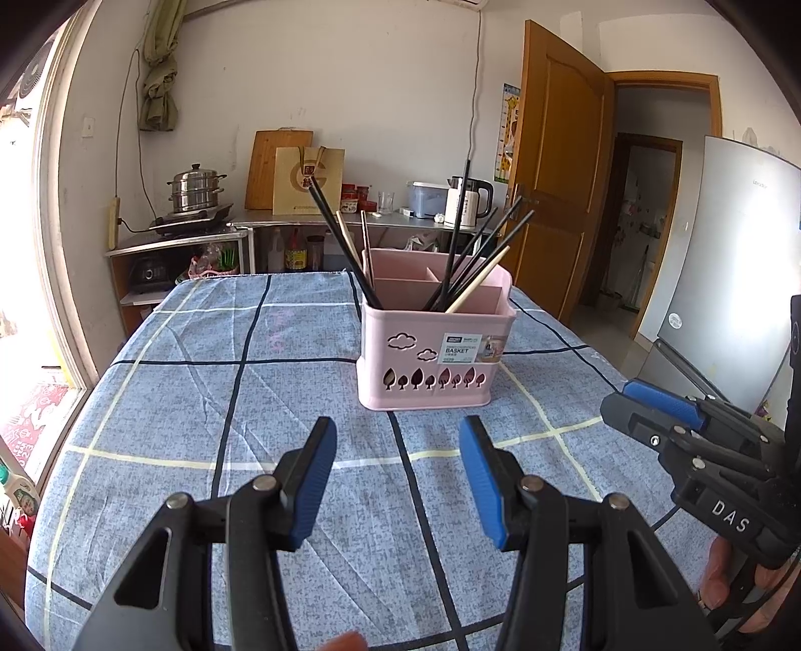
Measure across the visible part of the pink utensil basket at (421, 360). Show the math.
Actual size ≈ 14.2 cm
Opposite edges: (361, 327), (506, 340)
Size in pixels = √((506 - 361)² + (340 - 327)²) = 146 px
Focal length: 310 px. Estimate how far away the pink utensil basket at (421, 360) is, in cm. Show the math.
Depth = focal length · actual size / size in pixels = 310 · 14.2 / 146 = 30.2 cm
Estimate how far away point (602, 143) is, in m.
1.231
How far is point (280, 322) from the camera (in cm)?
43.5
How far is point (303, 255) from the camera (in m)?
1.487
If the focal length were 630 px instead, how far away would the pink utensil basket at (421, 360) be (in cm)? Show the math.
Depth = focal length · actual size / size in pixels = 630 · 14.2 / 146 = 61.3 cm
